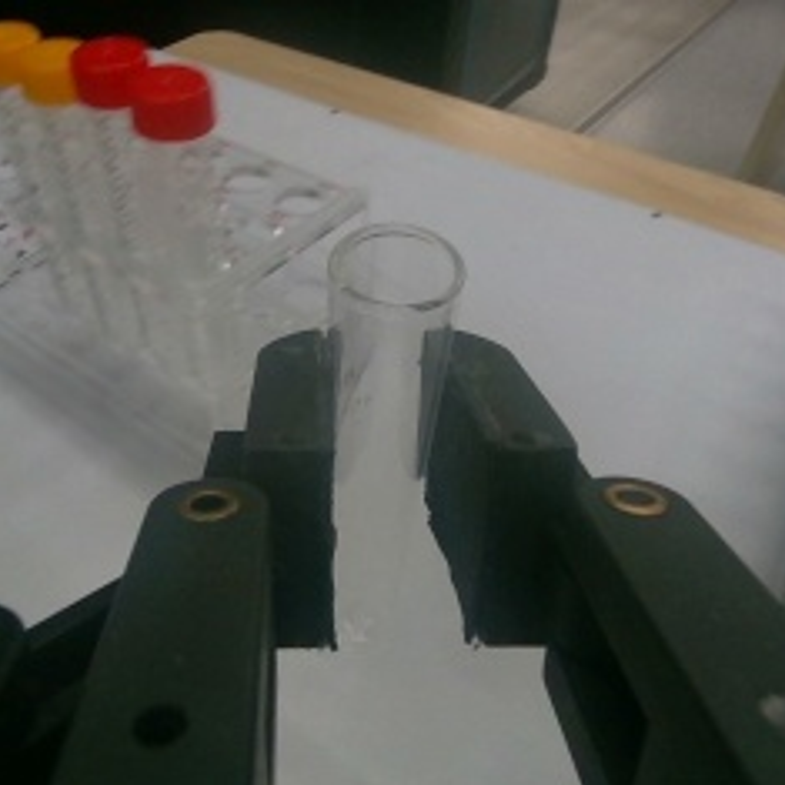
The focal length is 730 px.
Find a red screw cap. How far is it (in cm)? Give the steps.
Location: (172, 95)
Edge pixels: (131, 101), (212, 101)
Size in pixels = 212 - 131 = 81 px
Actual size ≈ 1.9 cm
Distance from the camera = focal length · actual size / size in pixels = 730 · 1.9 / 81 = 17.1 cm
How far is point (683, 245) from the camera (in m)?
0.35
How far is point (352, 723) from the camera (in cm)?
19.4
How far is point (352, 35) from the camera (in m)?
1.40
